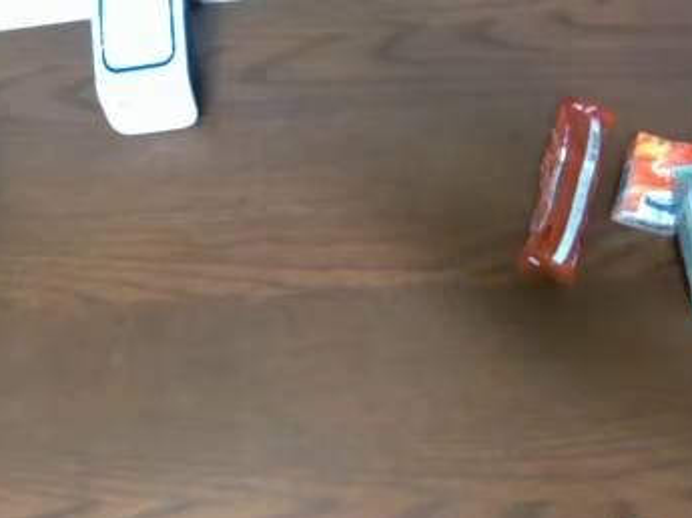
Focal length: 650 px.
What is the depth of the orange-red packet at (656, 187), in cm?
53.7
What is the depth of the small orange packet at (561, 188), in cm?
53.1
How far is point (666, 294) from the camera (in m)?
0.520
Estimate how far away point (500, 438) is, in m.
0.506
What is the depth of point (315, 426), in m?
0.534
